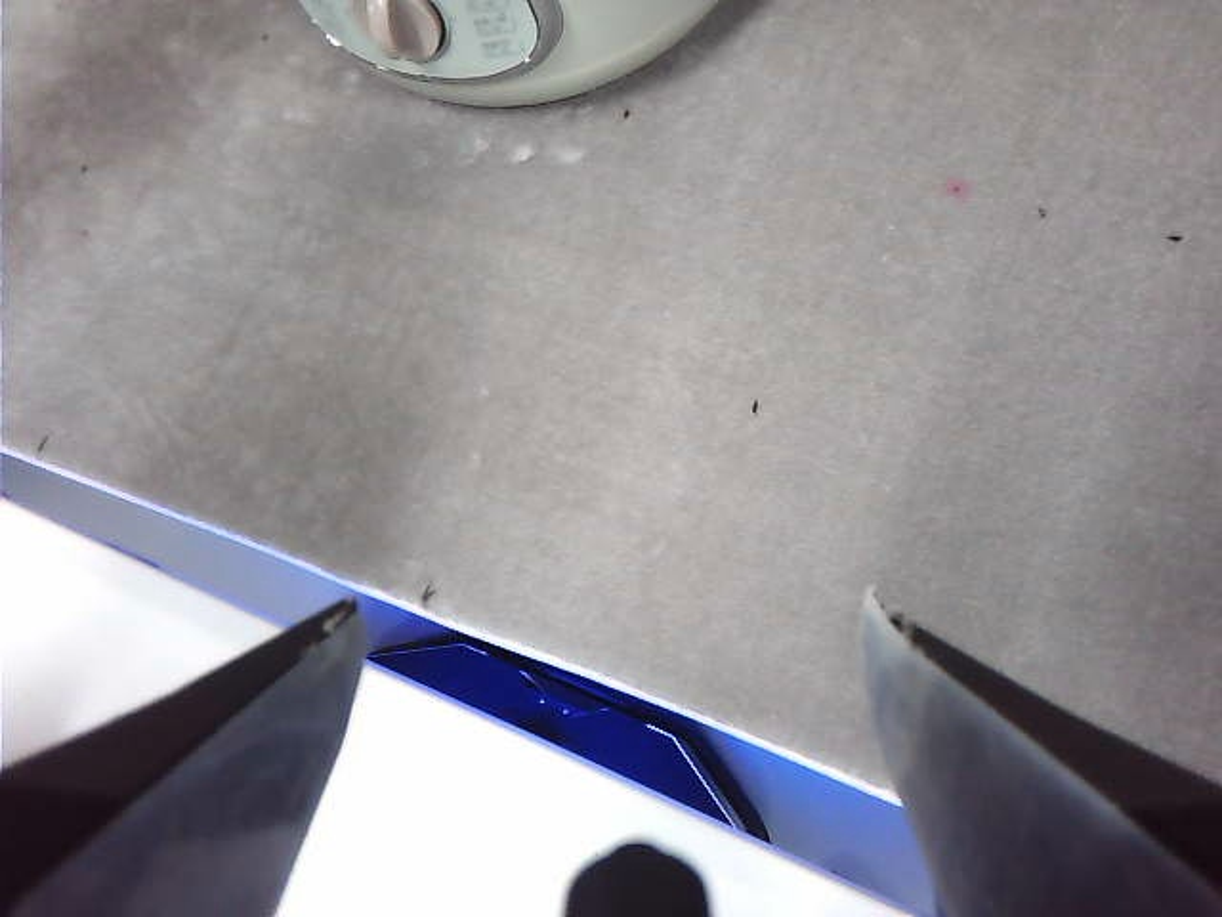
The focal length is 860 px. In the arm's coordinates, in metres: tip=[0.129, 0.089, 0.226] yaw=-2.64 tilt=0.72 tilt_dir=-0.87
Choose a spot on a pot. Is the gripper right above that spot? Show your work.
Pot: pixel (506, 42)
Where the gripper would land: (712, 701)
Error right in the image ≈ -0.074 m
Error up in the image ≈ 0.257 m
Image right, in the arm's axes = (cos(yaw), sin(yaw)) = (cos(-2.64), sin(-2.64)) = (-0.877, -0.481)
Image up, in the arm's axes = (-sin(yaw), cos(yaw)) = (0.481, -0.877)
Move = error right × image right + error up × image up = -0.074 × (-0.877, -0.481) + 0.257 × (0.481, -0.877) = (0.189, -0.190) m
New position = tip + move = (0.129, 0.089) + (0.189, -0.190) = (0.318, -0.101) m
Length of the move = √(0.189² + (-0.190)²) = 0.268 m
Lined up (within 0.02 m)? 0.268 ≥ 0.02, so no
